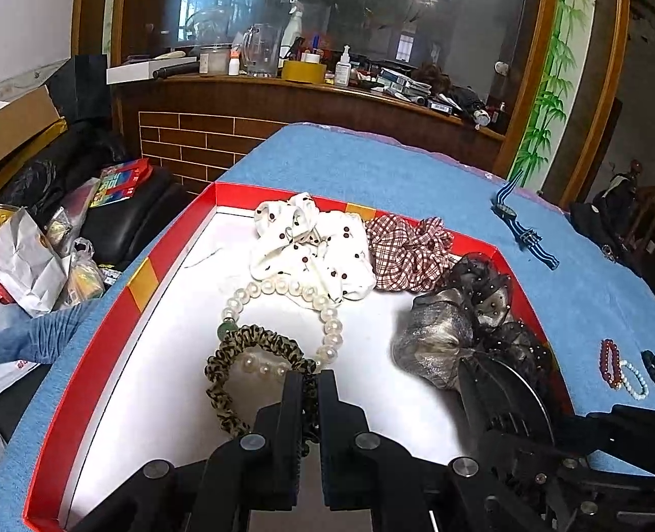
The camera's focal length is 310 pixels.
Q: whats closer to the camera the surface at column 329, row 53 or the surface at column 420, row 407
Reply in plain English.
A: Comparing the surface at column 329, row 53 and the surface at column 420, row 407, the smaller distance from the camera belongs to the surface at column 420, row 407.
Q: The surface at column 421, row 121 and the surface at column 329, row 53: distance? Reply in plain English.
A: Between the surface at column 421, row 121 and the surface at column 329, row 53, the distance is 0.318 m.
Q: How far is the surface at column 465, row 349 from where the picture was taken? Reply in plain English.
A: From where the picture was taken, the surface at column 465, row 349 is about 0.146 m away.
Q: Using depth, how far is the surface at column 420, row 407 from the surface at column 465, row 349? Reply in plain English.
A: Measured in 3D, the distance from the surface at column 420, row 407 to the surface at column 465, row 349 is 0.039 m.
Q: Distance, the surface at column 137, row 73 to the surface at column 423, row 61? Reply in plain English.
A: distance from the surface at column 137, row 73 to the surface at column 423, row 61 is roughly 0.815 m
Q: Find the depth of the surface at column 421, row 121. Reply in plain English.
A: The surface at column 421, row 121 is at a depth of 0.688 m.
